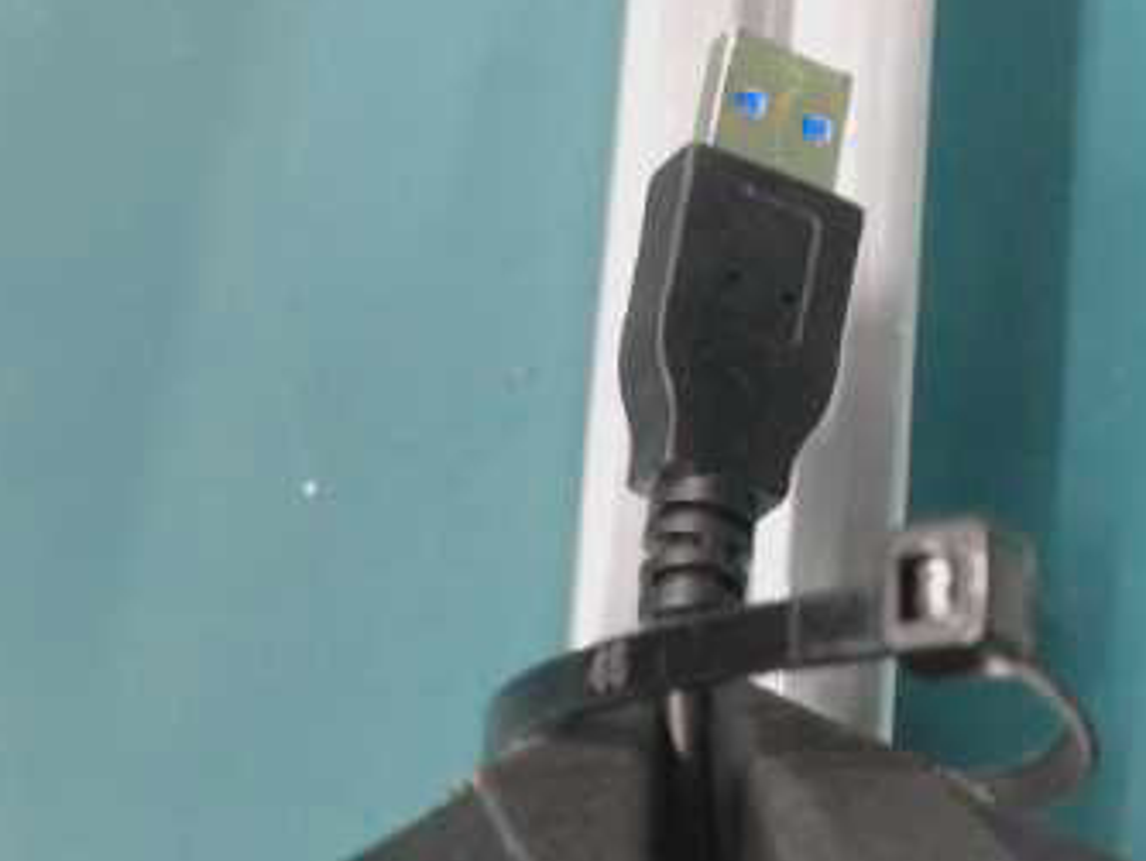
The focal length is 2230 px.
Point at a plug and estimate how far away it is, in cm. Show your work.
Position in the image: (746, 262)
Edge pixels: (686, 611), (781, 46)
Size in the image = √((781 − 686)² + (611 − 46)²) = 573 px
Actual size ≈ 4.4 cm
Depth = focal length × actual size ÷ size in the image = 2230 × 4.4 ÷ 573 = 17.1 cm
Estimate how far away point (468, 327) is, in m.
0.23
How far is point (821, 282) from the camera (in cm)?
16.4
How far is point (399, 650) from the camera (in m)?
0.23
